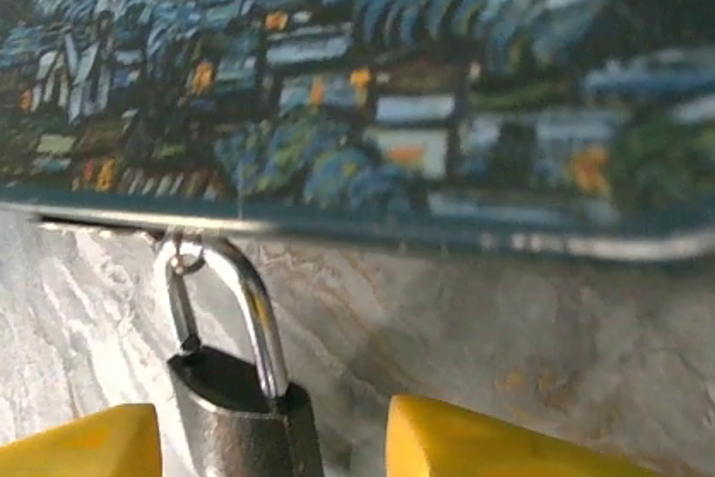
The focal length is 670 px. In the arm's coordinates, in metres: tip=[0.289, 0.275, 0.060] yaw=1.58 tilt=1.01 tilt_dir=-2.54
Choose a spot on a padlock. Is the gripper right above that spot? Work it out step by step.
Padlock: at (248, 419)
Spot straight below the gripper: (426, 424)
Offset right in the picture ~ -0.017 m
Offset up in the picture ~ 0.001 m
Picture right, in the arm's axes = (cos(yaw), sin(yaw)) = (cos(1.58), sin(1.58)) = (-0.009, 1.000)
Picture up, in the arm's axes = (-sin(yaw), cos(yaw)) = (-1.000, -0.009)
Move = offset right * picture right + offset up * picture up = -0.017 * (-0.009, 1.000) + 0.001 * (-1.000, -0.009) = (-0.001, -0.017) m
Target = tip + move = (0.289, 0.275) + (-0.001, -0.017) = (0.288, 0.258) m
Length of the move = sqrt((-0.001)**2 + (-0.017)**2) = 0.017 m
Lined up (within 0.02 m)? 0.017 < 0.02, so yes
